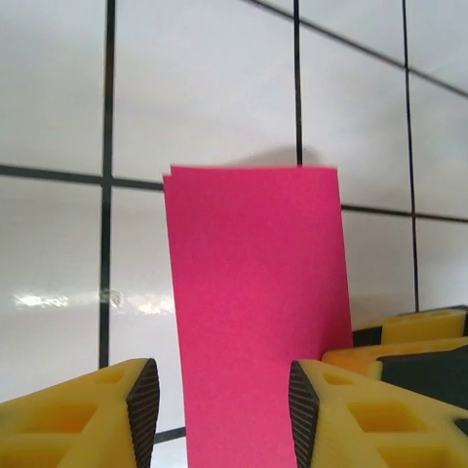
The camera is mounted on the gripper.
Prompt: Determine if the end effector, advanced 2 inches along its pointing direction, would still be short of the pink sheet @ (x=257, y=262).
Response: yes

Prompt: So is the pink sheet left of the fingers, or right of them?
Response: right

